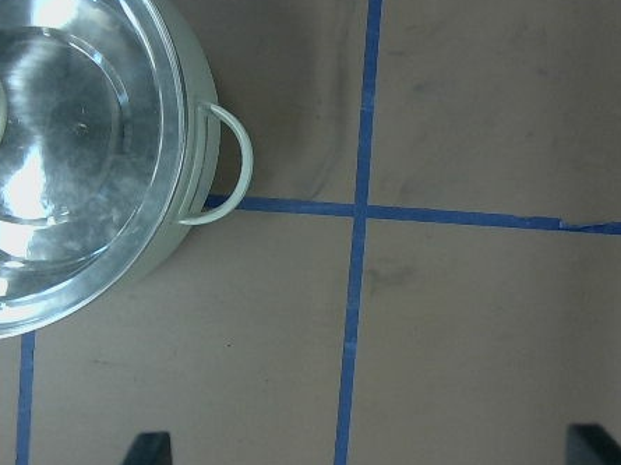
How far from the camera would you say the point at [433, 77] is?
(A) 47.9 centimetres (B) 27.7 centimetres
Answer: A
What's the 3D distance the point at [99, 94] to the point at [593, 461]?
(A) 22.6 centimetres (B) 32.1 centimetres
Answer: B
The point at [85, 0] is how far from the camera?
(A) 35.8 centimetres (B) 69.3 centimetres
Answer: A
